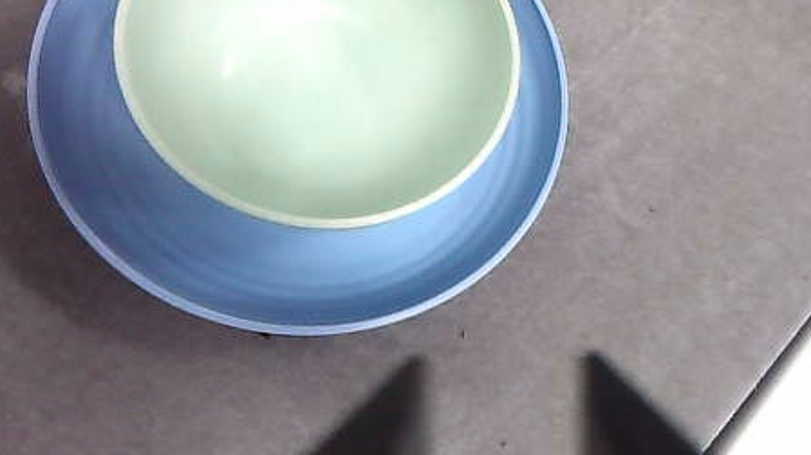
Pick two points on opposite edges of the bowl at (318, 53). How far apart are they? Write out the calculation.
Actual size ≈ 13.6 cm
Edges: (114, 51), (519, 51)
Size in the image = 519 - 114 = 405 px
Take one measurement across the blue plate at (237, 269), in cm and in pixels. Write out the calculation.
Actual size ≈ 19.7 cm
Edges: (27, 96), (566, 96)
Size in the image = 566 - 27 = 539 px
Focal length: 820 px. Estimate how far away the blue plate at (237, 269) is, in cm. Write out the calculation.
Distance = focal length × actual size / size in the image = 820 × 19.7 / 539 = 30.0 cm
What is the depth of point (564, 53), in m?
0.37
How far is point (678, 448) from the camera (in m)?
0.09
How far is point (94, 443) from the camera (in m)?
0.28
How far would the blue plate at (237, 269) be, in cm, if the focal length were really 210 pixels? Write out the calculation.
Distance = focal length × actual size / size in the image = 210 × 19.7 / 539 = 7.7 cm
